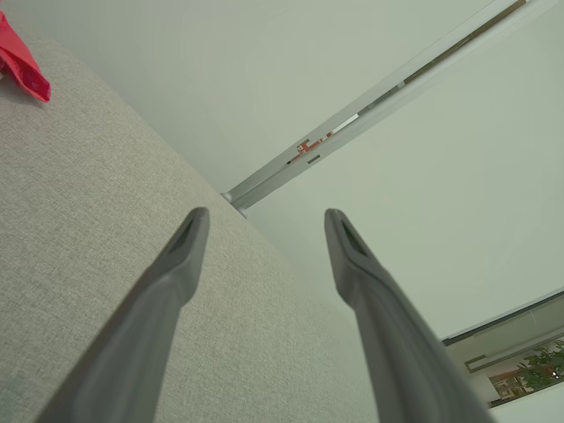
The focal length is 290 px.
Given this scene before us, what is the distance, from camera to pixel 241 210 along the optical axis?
31.90 inches

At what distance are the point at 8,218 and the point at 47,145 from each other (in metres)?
0.081

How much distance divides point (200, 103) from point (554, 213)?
1054 millimetres

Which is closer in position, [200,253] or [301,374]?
[200,253]

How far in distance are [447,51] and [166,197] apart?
2.208ft

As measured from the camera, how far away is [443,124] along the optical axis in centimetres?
71.9

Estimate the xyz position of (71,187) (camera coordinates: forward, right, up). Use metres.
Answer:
(0.218, -0.172, 0.020)

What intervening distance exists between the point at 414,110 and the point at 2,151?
0.749 metres

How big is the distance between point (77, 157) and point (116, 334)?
246mm

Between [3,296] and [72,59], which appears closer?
[3,296]

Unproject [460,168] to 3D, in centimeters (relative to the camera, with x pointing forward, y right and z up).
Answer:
(78.8, 46.8, 11.5)

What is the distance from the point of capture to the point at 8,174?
0.593 ft

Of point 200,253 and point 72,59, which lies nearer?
point 200,253

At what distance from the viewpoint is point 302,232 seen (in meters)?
0.872

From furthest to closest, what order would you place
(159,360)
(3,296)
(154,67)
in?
(154,67) > (3,296) > (159,360)

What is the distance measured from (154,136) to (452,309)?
118.6 cm

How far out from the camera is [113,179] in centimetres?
26.2

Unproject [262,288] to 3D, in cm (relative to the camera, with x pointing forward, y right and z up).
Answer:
(38.8, -2.7, -10.3)

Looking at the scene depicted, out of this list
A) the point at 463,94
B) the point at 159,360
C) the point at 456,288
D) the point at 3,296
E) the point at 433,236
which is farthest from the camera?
the point at 456,288

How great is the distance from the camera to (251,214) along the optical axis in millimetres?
825

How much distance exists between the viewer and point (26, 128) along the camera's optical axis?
210mm

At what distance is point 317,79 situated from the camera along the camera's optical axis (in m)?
0.636

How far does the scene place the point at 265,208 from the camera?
32.16 inches
